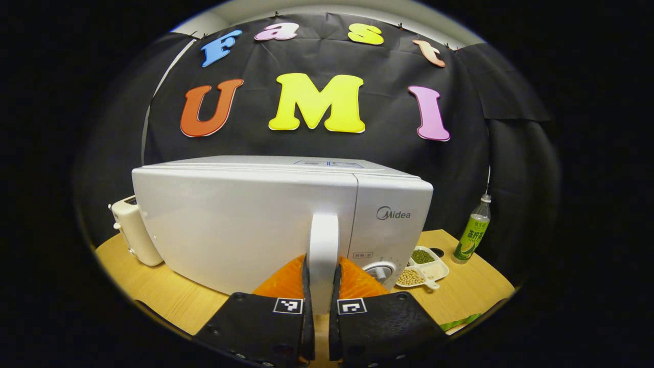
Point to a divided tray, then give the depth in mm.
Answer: (427, 269), 254 millimetres
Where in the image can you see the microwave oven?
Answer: (244, 225)
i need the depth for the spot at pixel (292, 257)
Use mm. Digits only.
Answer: 133
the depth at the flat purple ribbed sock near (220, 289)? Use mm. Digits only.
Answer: not in this picture
